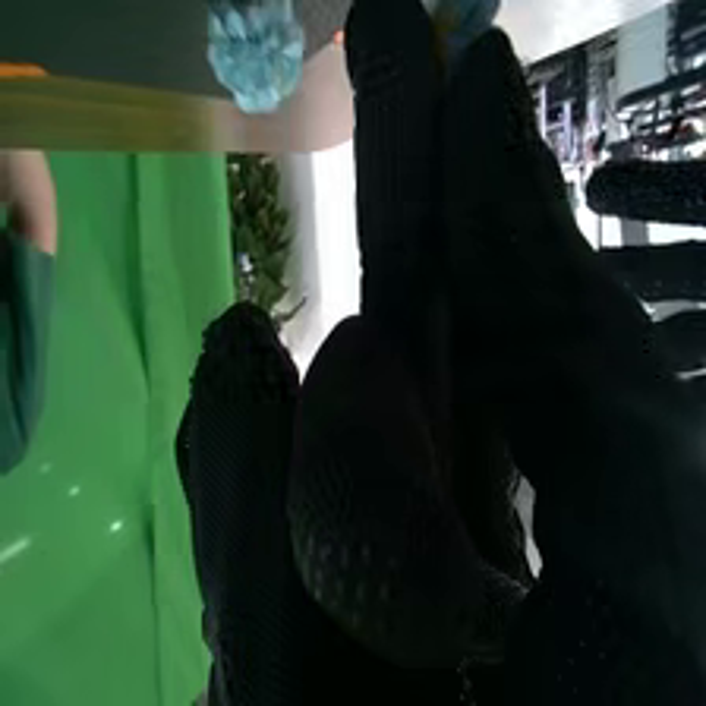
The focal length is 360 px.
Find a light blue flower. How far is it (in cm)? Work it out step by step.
Location: (256, 48)
Edges: (209, 56), (300, 56)
Apparent size = 300 - 209 = 91 px
Physical size ~ 4.3 cm
Distance from the camera = focal length * physical size / apparent size = 360 * 4.3 / 91 = 17.0 cm
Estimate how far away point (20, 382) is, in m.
0.65
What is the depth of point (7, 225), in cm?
63.3
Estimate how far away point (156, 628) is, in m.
0.96
